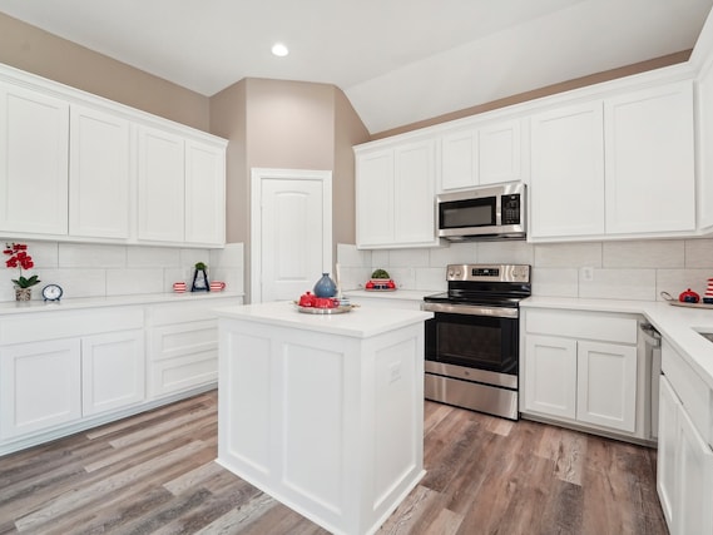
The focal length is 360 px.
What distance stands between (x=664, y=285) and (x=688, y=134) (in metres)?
1.04

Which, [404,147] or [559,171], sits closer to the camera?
[559,171]

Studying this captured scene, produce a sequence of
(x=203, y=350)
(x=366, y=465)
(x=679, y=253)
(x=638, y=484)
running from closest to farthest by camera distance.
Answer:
(x=366, y=465) < (x=638, y=484) < (x=679, y=253) < (x=203, y=350)

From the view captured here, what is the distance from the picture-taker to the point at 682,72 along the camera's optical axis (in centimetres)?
231

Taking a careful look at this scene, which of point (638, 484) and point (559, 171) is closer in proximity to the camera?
point (638, 484)

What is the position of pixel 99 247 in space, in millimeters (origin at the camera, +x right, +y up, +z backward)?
(-2179, 170, -3023)

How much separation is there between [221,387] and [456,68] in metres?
3.21

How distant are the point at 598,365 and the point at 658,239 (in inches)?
42.1

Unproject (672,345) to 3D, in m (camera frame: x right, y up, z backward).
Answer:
(1.22, -0.30, -1.42)

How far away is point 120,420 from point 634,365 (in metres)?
3.58

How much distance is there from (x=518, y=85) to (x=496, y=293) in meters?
1.84

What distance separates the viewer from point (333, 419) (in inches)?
61.6

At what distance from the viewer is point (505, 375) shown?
107 inches

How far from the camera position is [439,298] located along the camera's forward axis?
118 inches

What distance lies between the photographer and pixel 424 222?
11.3 ft

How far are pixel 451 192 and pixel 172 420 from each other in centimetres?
293

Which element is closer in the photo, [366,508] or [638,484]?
[366,508]

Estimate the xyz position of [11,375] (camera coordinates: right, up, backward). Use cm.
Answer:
(-209, -65, -215)

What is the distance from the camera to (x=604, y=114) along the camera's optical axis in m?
2.57

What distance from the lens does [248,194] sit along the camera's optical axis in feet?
11.5

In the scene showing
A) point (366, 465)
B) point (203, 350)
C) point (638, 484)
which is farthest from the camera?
point (203, 350)

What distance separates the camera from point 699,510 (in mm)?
1085

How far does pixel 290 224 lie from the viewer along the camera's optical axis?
3591 mm
